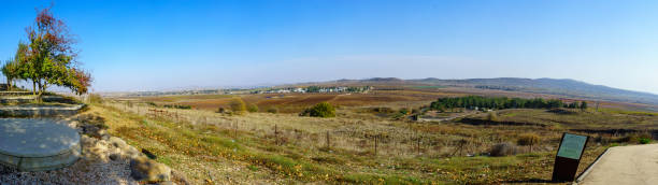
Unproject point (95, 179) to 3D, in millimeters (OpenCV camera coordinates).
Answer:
(-6546, 2423, 7828)

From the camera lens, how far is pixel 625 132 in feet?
122

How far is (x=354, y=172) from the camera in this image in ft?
44.8

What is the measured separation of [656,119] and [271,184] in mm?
72213

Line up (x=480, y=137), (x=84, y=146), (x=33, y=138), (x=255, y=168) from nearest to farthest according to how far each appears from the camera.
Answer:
(x=33, y=138)
(x=84, y=146)
(x=255, y=168)
(x=480, y=137)

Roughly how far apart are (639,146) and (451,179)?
47.1 feet

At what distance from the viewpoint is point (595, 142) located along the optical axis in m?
25.6

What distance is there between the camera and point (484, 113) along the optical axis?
7469 cm

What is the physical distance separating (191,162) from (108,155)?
2.97 m

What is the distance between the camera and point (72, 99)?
2370 cm

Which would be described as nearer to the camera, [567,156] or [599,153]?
[567,156]

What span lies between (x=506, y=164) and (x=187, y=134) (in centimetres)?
1906

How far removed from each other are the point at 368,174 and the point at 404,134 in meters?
20.5

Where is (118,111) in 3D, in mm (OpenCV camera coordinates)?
(-17627, 1578, 23453)

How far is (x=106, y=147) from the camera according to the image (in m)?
10.0

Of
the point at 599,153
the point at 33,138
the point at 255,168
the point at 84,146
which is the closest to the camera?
the point at 33,138

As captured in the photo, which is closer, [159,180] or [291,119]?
[159,180]

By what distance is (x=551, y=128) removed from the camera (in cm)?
4500

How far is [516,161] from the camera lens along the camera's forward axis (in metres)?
15.5

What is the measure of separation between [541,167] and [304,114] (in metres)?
52.3

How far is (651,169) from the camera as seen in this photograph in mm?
11320

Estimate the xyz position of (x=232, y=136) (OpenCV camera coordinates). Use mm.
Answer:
(-7839, 3547, 22781)
